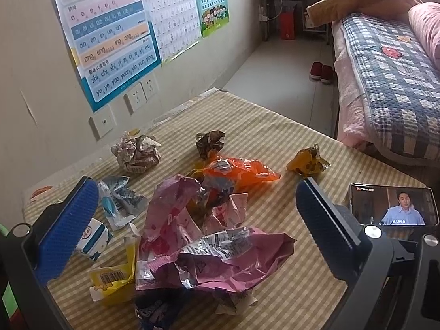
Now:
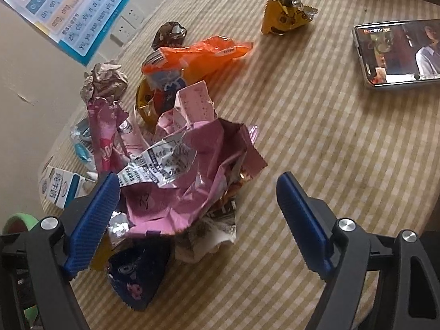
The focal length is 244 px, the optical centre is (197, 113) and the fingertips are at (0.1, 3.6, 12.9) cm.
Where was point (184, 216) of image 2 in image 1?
[241, 283]
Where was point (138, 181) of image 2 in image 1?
[208, 254]
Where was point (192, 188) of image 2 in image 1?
[252, 267]
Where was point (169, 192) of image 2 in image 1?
[225, 266]
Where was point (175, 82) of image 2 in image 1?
[228, 188]
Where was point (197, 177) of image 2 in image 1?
[256, 262]
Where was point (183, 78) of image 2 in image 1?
[234, 187]
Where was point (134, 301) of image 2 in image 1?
out of view
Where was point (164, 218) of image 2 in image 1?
[223, 282]
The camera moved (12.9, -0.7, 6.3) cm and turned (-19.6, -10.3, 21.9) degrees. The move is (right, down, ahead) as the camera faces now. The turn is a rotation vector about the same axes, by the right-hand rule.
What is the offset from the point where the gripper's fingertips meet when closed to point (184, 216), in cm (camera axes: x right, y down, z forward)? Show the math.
Same point in image 1: (241, 283)
Lens distortion: too large to triangulate
Estimated depth ≈ 14.2 cm
Right of the camera ≈ -0.8 cm
Down from the camera ≈ 6.4 cm
Offset = (right, down, depth) - fingertips = (-0.8, 6.4, 14.2) - (0.1, 3.6, 12.9) = (-0.9, 2.8, 1.3) cm
If I closed now, would that point be between the fingertips? no
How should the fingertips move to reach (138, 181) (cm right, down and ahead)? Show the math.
Same point in image 1: (208, 254)
Lens distortion: too large to triangulate
Estimated depth ≈ 16.3 cm
Right of the camera ≈ -4.1 cm
Down from the camera ≈ 4.8 cm
Offset = (right, down, depth) - fingertips = (-4.1, 4.8, 16.3) - (0.1, 3.6, 12.9) = (-4.2, 1.2, 3.4) cm
If I closed now, would that point be between the fingertips? no
